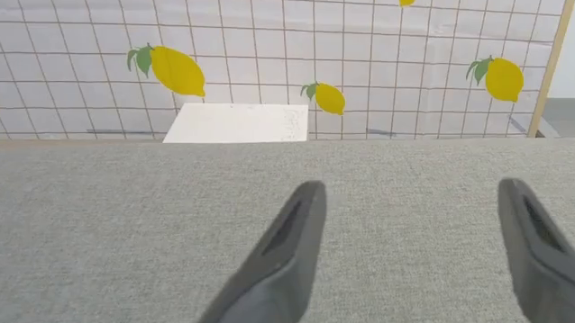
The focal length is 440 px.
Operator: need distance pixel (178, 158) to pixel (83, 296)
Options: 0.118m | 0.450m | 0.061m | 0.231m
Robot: 0.118m
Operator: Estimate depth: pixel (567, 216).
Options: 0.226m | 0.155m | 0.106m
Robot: 0.226m
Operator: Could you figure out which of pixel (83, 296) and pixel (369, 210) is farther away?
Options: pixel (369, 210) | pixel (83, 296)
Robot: pixel (369, 210)
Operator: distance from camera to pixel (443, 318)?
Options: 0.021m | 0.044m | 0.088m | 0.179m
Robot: 0.179m
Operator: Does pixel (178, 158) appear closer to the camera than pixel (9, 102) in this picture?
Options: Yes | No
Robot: Yes
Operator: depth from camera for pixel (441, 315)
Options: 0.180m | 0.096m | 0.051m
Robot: 0.180m
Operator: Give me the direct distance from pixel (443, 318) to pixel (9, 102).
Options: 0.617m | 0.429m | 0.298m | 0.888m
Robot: 0.888m
